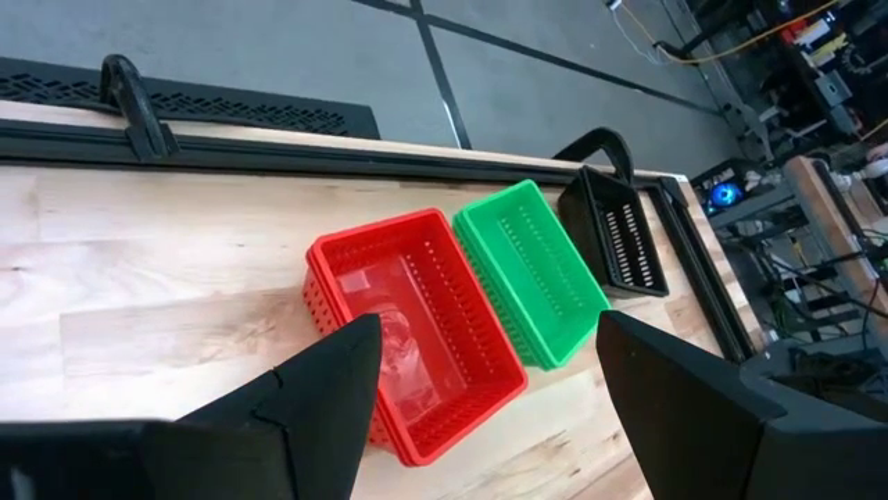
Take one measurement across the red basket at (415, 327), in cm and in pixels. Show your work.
Actual size ≈ 15.2 cm
Edges: (358, 226), (463, 436)
Apparent size = √((463 - 358)² + (436 - 226)²) = 235 px
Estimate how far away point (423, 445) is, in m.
0.282
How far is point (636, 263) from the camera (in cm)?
58.0
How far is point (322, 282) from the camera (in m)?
0.279
